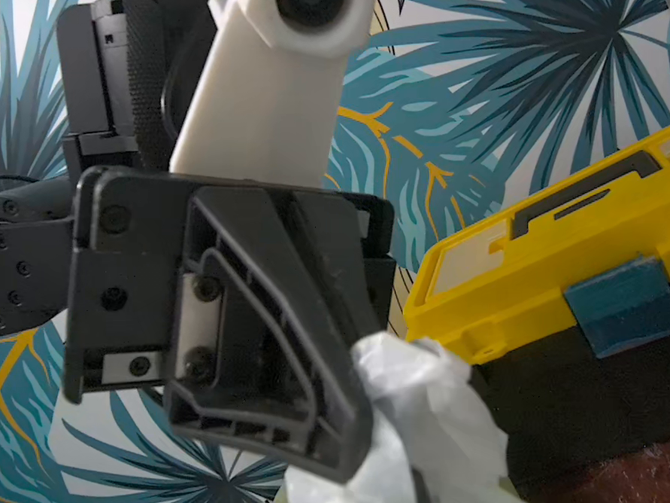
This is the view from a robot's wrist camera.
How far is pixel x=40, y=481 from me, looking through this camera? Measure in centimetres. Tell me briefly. In this image, the depth of pixel x=40, y=481 is roughly 70.8 cm.
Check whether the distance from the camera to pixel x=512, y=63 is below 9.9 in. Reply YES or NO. NO
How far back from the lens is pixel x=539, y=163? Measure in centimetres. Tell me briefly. The z-distance from the camera to pixel x=539, y=163 is 57.5 cm.
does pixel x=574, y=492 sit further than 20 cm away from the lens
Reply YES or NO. YES
